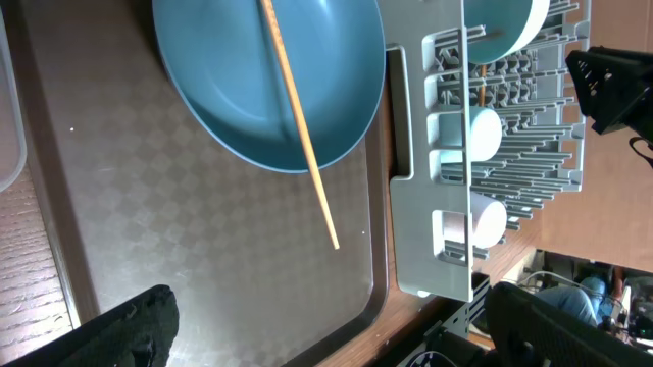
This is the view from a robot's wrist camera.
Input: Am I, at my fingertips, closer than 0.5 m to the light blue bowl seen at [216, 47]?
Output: yes
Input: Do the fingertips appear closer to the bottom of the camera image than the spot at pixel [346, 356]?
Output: no
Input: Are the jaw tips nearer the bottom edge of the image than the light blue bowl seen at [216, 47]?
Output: yes
